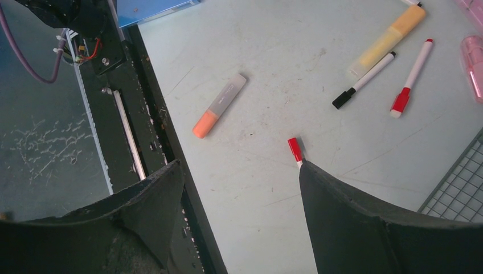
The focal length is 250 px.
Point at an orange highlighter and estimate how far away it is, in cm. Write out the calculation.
Position in the image: (232, 88)
Edges: (196, 135), (241, 76)
Size in pixels = sqrt((241 - 196)**2 + (135 - 76)**2) = 74 px
Actual size ~ 11.7 cm
Depth = focal length * actual size / size in pixels = 250 * 11.7 / 74 = 39.5 cm
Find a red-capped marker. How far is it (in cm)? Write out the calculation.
Position in the image: (401, 101)
Edges: (393, 117), (431, 38)
Size in pixels = sqrt((431 - 393)**2 + (117 - 38)**2) = 88 px
Actual size ~ 11.3 cm
Depth = focal length * actual size / size in pixels = 250 * 11.3 / 88 = 32.1 cm
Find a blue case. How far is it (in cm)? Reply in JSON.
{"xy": [136, 11], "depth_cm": 45.0}
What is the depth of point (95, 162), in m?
0.455
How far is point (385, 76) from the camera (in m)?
0.336
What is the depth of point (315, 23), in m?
0.371
